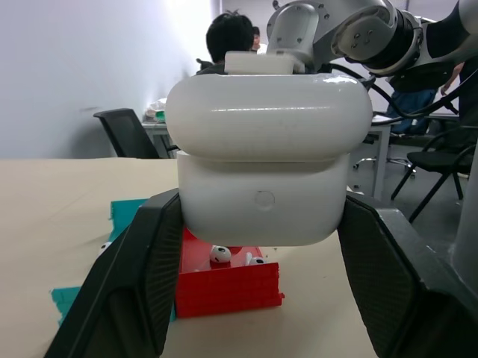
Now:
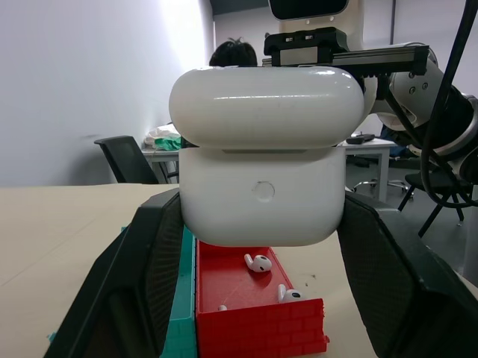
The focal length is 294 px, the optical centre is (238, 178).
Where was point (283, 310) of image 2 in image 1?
[245, 271]
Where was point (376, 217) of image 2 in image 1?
on the gripper
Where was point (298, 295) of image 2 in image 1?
[261, 261]
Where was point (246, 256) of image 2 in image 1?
hidden
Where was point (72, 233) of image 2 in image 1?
[70, 203]
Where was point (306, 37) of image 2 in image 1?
moved
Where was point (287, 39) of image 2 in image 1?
moved
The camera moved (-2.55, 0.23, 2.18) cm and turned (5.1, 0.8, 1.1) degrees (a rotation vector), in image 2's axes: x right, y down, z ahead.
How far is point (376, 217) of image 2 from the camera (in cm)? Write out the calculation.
Same point in image 1: it moves with the camera, so can't triangulate
Depth by eye: about 7.2 cm
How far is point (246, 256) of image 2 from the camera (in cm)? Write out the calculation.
Same point in image 1: hidden, so can't triangulate
Depth by eye: about 31.4 cm
